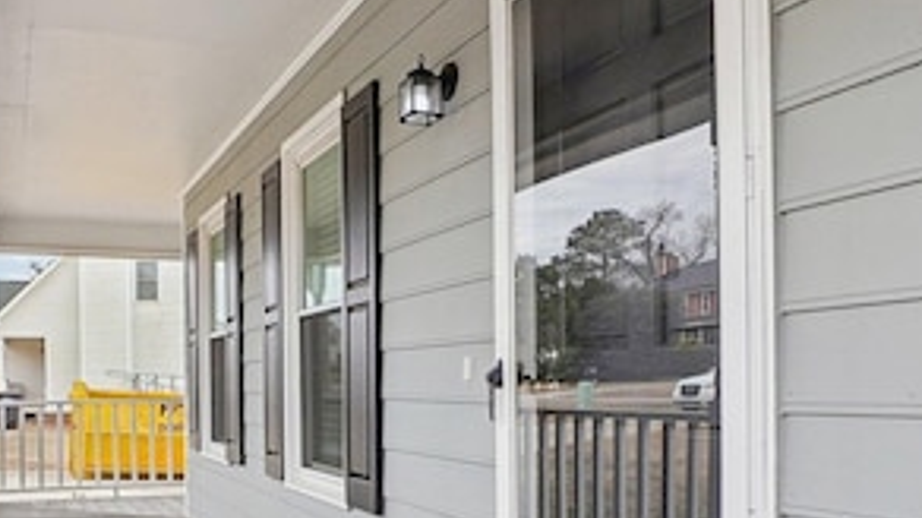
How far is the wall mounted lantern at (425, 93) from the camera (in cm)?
330.9
